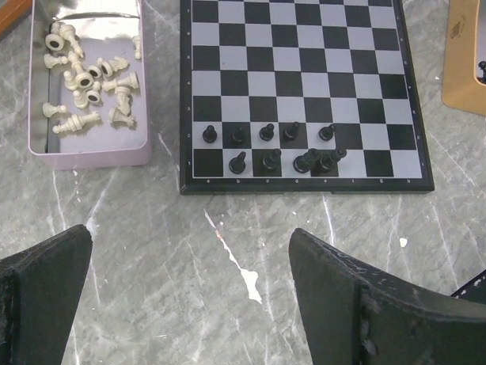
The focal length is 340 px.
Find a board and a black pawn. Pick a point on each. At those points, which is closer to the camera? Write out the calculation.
Board: at (298, 61), depth ≈ 40.0 cm
Black pawn: at (237, 162), depth ≈ 35.3 cm
Comparison: 35.3 < 40.0
Answer: black pawn
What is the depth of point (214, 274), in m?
0.357
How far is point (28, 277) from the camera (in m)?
0.096
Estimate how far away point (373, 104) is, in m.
0.393
